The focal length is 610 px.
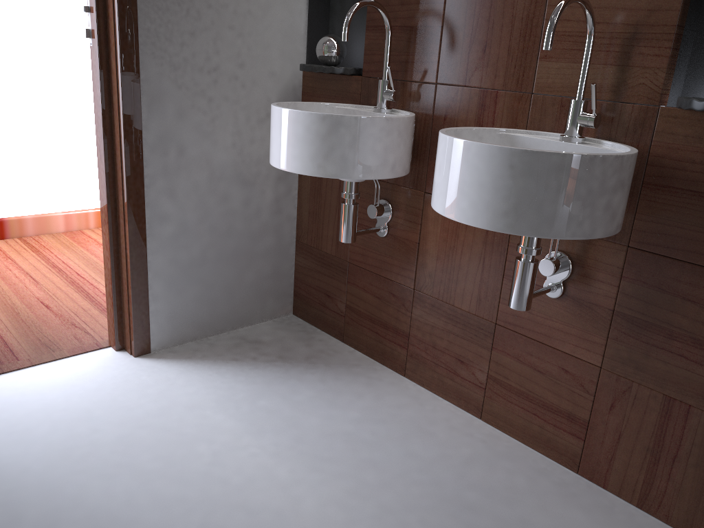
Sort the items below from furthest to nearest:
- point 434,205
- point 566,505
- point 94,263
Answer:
point 94,263
point 566,505
point 434,205

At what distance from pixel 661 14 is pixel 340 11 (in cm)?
118

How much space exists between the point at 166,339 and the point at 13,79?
5.77 feet

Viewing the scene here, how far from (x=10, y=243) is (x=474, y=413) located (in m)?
2.49

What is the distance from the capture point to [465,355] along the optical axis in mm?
1841

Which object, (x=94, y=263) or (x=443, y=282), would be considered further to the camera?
(x=94, y=263)

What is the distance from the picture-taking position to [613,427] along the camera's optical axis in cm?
152

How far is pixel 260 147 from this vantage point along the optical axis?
216 cm

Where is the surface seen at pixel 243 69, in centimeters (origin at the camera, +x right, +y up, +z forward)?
(-36, 65, 203)

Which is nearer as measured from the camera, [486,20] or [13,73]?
[486,20]

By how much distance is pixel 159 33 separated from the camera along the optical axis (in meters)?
1.81

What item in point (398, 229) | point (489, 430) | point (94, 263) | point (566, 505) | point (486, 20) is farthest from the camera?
point (94, 263)

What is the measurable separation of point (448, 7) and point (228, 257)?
1.12 metres

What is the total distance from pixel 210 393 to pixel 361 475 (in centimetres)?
58

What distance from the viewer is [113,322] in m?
2.07

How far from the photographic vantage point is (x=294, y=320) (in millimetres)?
2436

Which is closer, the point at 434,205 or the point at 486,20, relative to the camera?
the point at 434,205

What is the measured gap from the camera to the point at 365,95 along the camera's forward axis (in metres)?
1.98

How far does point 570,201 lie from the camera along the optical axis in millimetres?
1157

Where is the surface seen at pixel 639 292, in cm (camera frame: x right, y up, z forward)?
(67, -7, 142)

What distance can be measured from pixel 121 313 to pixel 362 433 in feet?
3.05

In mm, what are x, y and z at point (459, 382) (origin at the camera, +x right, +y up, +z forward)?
(331, -365, 1876)

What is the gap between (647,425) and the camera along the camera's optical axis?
1.46 meters
